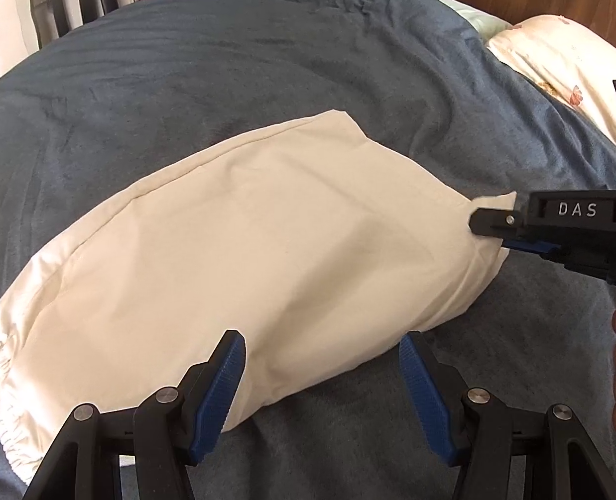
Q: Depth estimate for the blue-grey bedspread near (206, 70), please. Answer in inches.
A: Roughly 13.6 inches
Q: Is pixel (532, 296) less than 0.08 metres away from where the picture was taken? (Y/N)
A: N
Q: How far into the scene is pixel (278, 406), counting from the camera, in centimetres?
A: Roughly 15.0 centimetres
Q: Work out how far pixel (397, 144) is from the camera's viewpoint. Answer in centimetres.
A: Roughly 27.0 centimetres
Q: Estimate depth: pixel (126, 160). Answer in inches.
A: Roughly 9.7 inches
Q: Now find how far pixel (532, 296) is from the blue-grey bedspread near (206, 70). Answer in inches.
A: Roughly 17.5 inches
